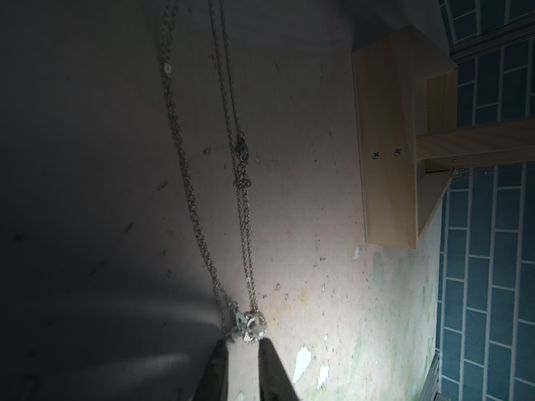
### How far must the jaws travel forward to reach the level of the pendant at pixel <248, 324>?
Something like 1.2 cm.

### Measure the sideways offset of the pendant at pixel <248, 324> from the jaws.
My estimate is 0.3 cm right.

